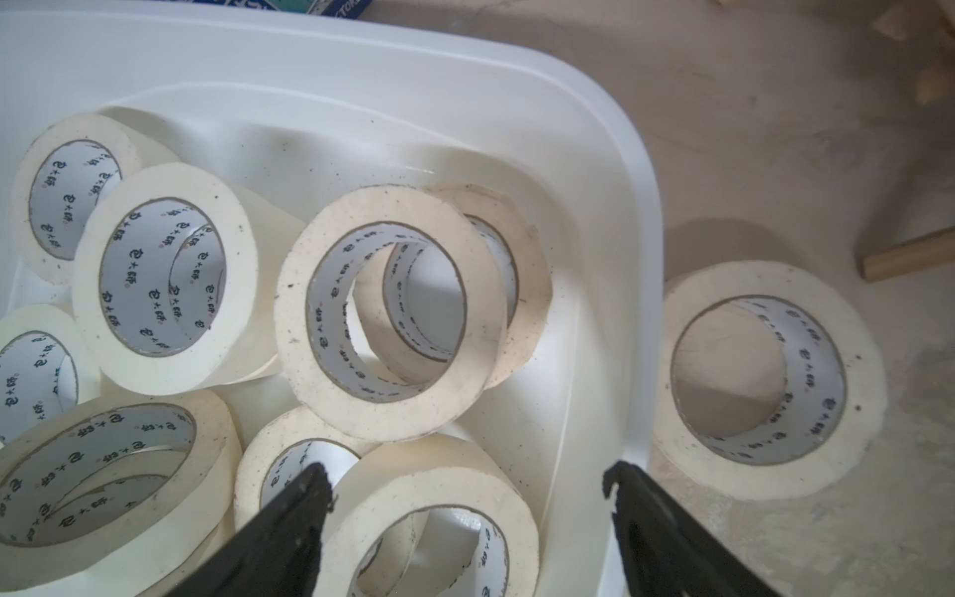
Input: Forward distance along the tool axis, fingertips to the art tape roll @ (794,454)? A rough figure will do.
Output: 56 mm.
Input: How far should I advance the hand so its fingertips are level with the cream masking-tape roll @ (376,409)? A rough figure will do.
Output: 56 mm.
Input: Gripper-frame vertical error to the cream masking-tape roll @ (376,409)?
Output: Down: 27 mm.
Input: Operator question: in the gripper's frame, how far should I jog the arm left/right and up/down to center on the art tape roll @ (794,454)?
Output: Right: 161 mm, then down: 54 mm.
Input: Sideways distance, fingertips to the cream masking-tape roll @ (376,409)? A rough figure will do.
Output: Left: 46 mm.
